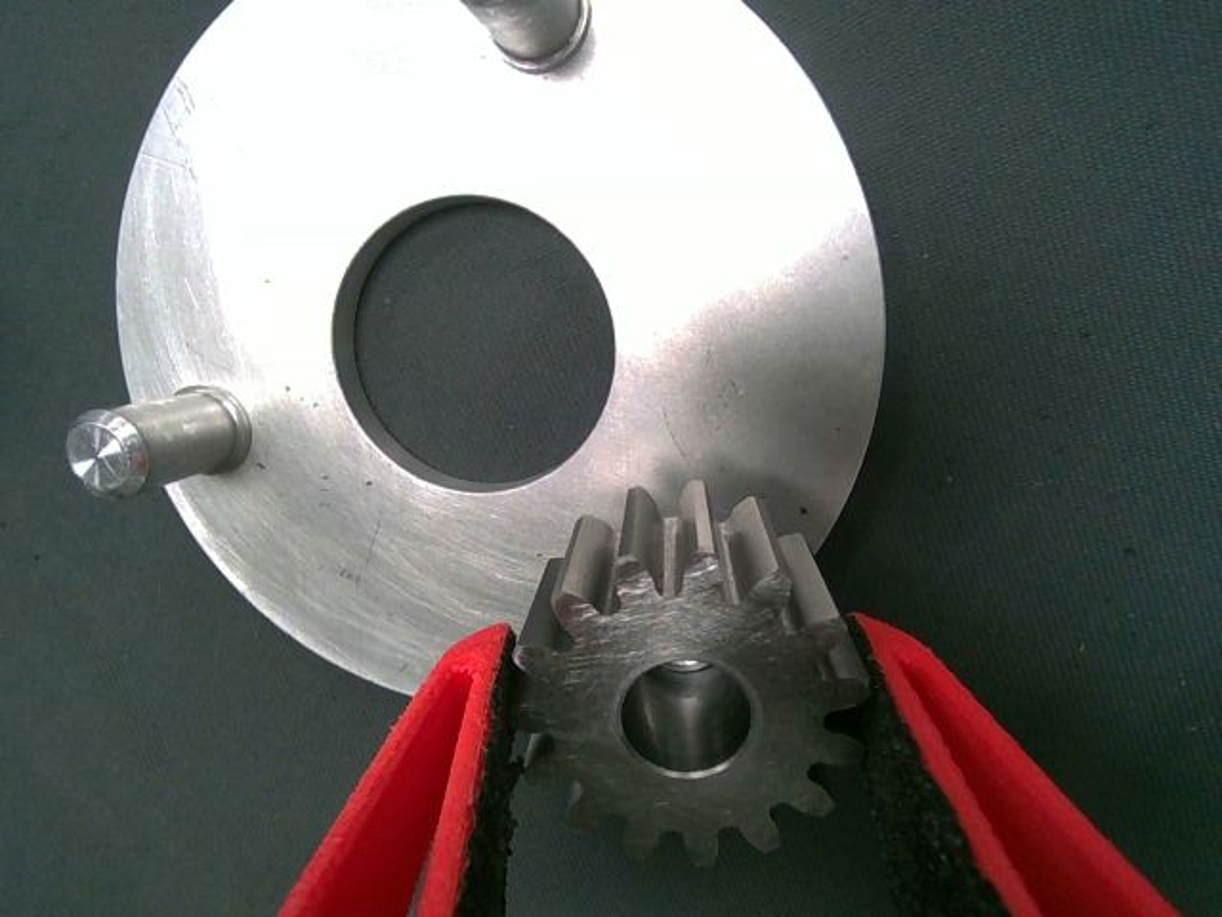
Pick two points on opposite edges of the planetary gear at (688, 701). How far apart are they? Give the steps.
Actual size ≈ 4.6 cm
Edges: (598, 520), (763, 849)
Apparent size = √((763 − 598)² + (849 − 520)²) = 368 px
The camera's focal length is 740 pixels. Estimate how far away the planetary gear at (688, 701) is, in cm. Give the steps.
Depth = focal length × actual size / apparent size = 740 × 4.6 / 368 = 9.2 cm
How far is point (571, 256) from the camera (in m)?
0.13
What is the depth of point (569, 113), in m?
0.12
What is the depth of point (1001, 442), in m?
0.12
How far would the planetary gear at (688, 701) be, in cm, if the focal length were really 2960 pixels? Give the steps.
Depth = focal length × actual size / apparent size = 2960 × 4.6 / 368 = 37.0 cm
